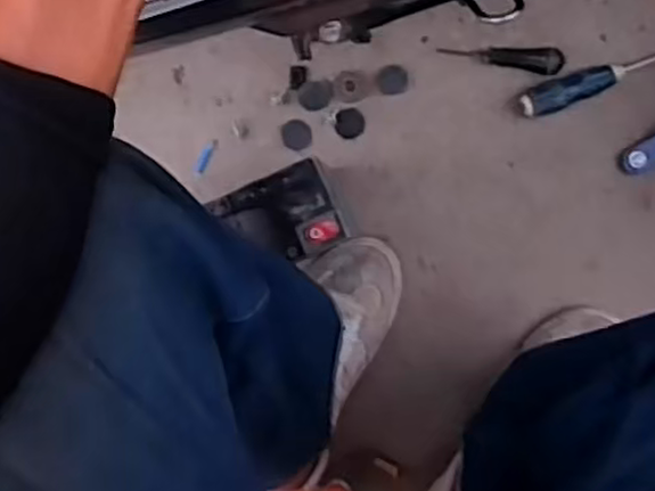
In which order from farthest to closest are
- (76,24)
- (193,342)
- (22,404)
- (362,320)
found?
1. (362,320)
2. (193,342)
3. (22,404)
4. (76,24)

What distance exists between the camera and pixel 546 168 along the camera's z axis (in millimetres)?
768

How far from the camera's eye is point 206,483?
429 mm

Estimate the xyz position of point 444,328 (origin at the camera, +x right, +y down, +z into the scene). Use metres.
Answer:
(0.119, 0.084, 0.800)

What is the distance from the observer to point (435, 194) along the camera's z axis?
2.596 ft

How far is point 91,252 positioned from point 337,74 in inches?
18.62

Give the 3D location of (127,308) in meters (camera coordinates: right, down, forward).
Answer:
(-0.097, 0.030, 0.386)

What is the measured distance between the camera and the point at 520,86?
76.2 cm

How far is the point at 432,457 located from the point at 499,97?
365 mm

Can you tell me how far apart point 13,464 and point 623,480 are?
0.30 meters

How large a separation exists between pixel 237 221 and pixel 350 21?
0.598ft

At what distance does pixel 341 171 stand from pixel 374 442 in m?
0.28

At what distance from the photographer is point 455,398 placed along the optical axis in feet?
2.63

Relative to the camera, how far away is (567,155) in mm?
764

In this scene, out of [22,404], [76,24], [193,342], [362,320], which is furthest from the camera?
[362,320]

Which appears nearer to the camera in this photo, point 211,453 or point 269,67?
point 211,453

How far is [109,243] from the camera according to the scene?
374 mm

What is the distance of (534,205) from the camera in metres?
0.77

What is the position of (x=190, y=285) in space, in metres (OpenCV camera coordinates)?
(-0.076, 0.022, 0.439)

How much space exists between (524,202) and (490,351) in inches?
6.03

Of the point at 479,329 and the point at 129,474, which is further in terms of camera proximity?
the point at 479,329

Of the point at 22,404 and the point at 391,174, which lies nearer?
the point at 22,404

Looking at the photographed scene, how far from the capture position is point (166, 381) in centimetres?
40.6
